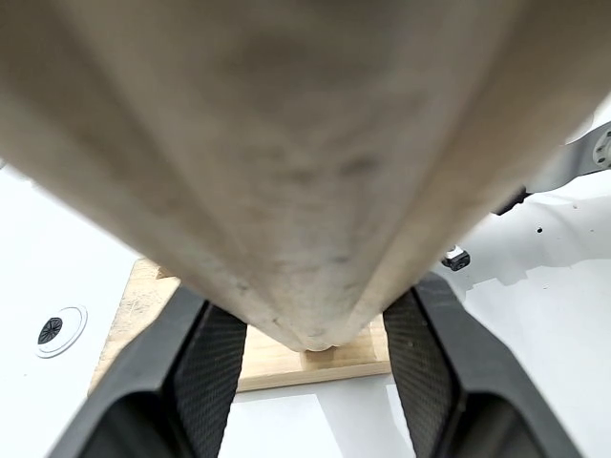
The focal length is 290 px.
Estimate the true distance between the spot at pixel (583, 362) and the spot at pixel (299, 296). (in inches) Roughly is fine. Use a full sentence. The 3D distance between the spot at pixel (583, 362) and the spot at pixel (299, 296) comes to 9 inches.
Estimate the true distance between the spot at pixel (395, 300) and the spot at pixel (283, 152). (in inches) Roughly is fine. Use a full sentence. The 3D distance between the spot at pixel (395, 300) and the spot at pixel (283, 152) comes to 2 inches.
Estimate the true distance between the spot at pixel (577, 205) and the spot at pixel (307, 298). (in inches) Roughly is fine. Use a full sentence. The 3D distance between the spot at pixel (577, 205) and the spot at pixel (307, 298) comes to 12 inches.
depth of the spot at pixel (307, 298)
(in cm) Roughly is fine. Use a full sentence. The camera sees the spot at pixel (307, 298) at a depth of 7 centimetres.
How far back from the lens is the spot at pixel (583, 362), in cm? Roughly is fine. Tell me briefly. The spot at pixel (583, 362) sits 18 centimetres from the camera.
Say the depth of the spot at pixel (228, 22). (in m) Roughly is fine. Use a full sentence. The distance from the camera to the spot at pixel (228, 22) is 0.03 metres.
